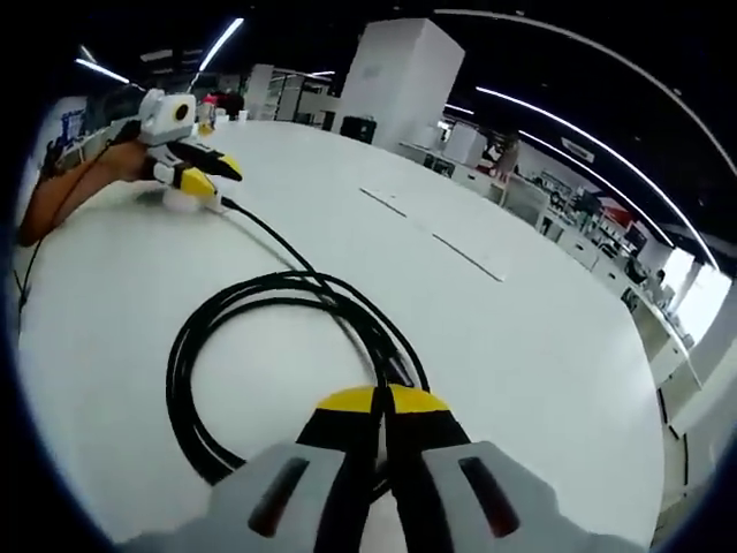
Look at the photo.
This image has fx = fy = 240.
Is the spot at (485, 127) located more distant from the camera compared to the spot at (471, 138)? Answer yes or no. yes
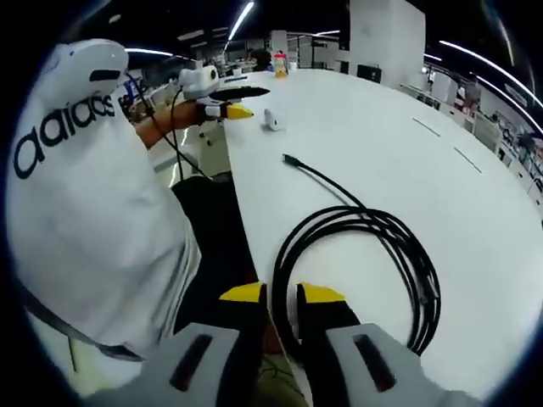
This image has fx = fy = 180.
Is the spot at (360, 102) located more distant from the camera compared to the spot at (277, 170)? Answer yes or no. yes
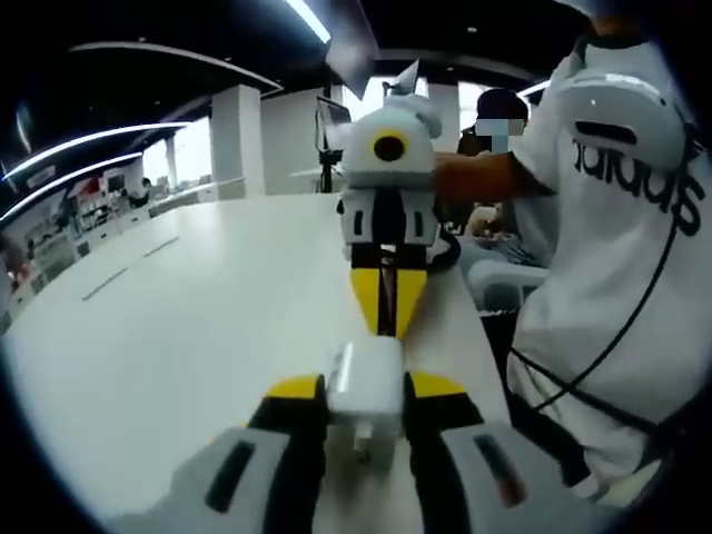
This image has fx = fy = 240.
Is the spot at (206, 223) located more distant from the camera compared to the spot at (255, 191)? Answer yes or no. no
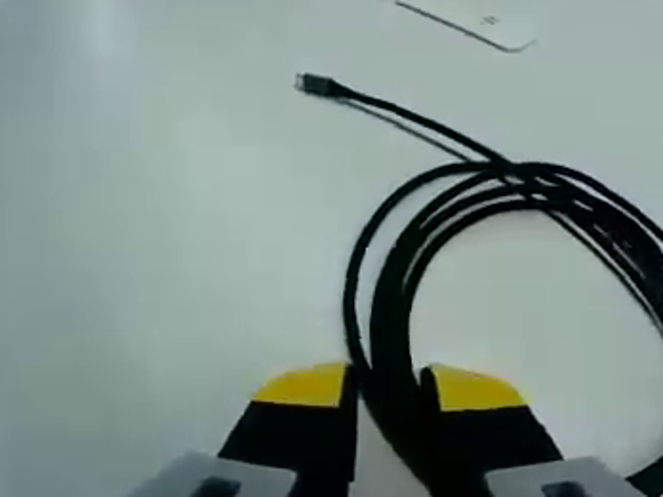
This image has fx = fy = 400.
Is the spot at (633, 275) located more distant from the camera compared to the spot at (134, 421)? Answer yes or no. yes
